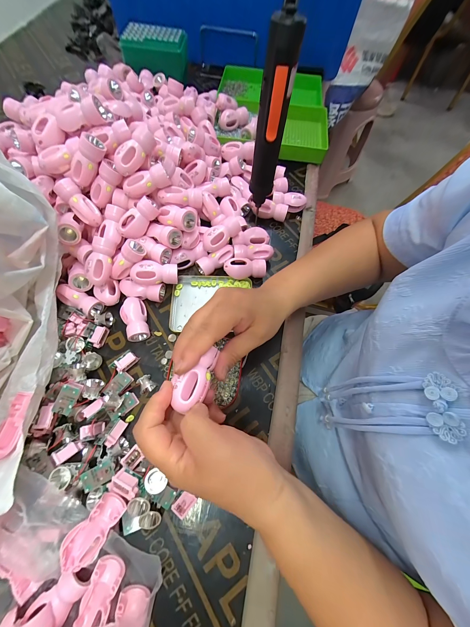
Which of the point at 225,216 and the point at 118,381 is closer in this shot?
the point at 118,381

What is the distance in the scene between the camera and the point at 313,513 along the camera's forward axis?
0.186 metres

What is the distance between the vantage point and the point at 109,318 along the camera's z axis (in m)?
0.349

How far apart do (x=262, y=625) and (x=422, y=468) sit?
0.237 metres

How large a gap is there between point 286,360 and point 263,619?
26.7 cm

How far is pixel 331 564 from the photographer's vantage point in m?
0.179

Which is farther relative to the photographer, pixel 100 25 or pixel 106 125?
pixel 100 25

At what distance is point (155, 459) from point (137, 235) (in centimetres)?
30.2

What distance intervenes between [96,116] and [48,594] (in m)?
0.550

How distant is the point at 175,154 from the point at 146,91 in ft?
0.786

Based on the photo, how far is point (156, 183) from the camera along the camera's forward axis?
338 millimetres

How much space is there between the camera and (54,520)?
0.233 m

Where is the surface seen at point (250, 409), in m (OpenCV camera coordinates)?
(0.021, 0.133, 0.322)

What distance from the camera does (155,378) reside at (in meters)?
0.329

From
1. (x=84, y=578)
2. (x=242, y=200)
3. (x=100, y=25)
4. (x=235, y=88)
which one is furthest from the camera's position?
(x=100, y=25)

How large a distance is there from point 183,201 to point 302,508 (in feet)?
1.298

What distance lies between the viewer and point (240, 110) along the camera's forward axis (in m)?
0.516

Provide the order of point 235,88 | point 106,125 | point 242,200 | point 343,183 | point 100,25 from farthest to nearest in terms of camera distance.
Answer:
point 343,183 > point 100,25 > point 235,88 > point 242,200 > point 106,125

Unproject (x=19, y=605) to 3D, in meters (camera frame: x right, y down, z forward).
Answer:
(-0.211, 0.285, 0.228)

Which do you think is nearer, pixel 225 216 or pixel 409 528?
pixel 409 528

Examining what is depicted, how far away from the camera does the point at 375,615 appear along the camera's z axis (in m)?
0.176

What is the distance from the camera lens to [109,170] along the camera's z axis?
0.325m

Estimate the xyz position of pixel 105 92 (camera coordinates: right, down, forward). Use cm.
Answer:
(-21.7, -37.0, 39.0)
